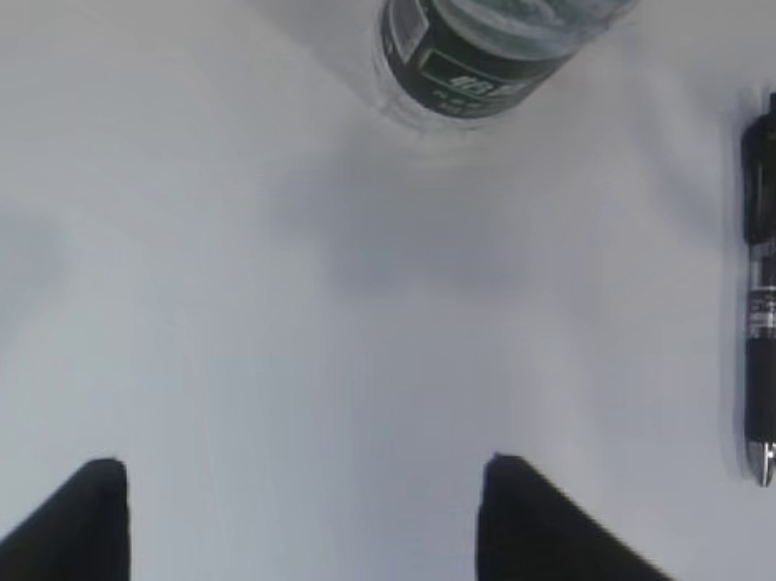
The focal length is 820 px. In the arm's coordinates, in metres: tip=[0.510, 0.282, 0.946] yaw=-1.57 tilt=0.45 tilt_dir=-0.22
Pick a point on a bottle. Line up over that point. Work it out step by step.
Bottle: at (492, 7)
Spot straight below the gripper: (248, 428)
Offset right in the picture ~ 0.052 m
Offset up in the picture ~ 0.108 m
Picture right, in the arm's axes = (cos(yaw), sin(yaw)) = (cos(-1.57), sin(-1.57)) = (0.001, -1.000)
Picture up, in the arm's axes = (-sin(yaw), cos(yaw)) = (1.000, 0.001)
Move = offset right * picture right + offset up * picture up = 0.052 * (0.001, -1.000) + 0.108 * (1.000, 0.001) = (0.108, -0.052) m
New position = tip + move = (0.510, 0.282) + (0.108, -0.052) = (0.618, 0.230) m
Length of the move = sqrt(0.108**2 + (-0.052)**2) = 0.120 m
Lined up already (within 0.02 m)? 0.120 >= 0.02, so no
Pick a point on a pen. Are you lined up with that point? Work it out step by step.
Pen: at (768, 137)
Spot straight below the gripper: (248, 428)
Offset right in the picture ~ 0.184 m
Offset up in the picture ~ 0.104 m
Picture right, in the arm's axes = (cos(yaw), sin(yaw)) = (cos(-1.57), sin(-1.57)) = (0.001, -1.000)
Picture up, in the arm's axes = (-sin(yaw), cos(yaw)) = (1.000, 0.001)
Move = offset right * picture right + offset up * picture up = 0.184 * (0.001, -1.000) + 0.104 * (1.000, 0.001) = (0.104, -0.184) m
New position = tip + move = (0.510, 0.282) + (0.104, -0.184) = (0.614, 0.098) m
Length of the move = sqrt(0.104**2 + (-0.184)**2) = 0.211 m
Lined up (within 0.02 m)? 0.211 >= 0.02, so no
